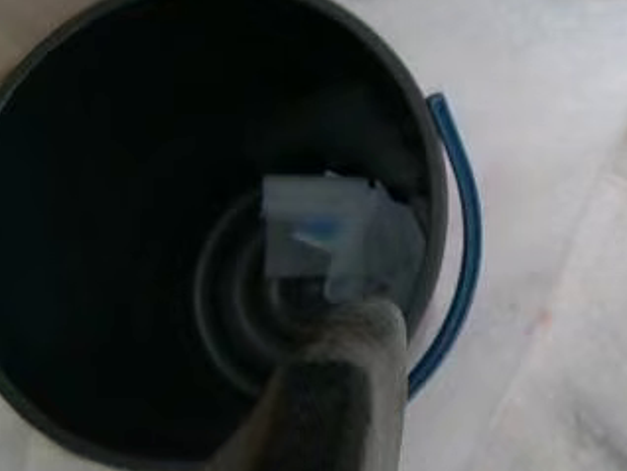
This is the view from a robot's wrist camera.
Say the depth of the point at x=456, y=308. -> 19.4 inches.
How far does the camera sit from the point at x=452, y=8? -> 29.2 inches.
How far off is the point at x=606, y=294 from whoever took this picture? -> 25.9 inches.
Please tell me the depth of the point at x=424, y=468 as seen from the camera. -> 26.0 inches.
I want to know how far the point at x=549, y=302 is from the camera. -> 26.3 inches.
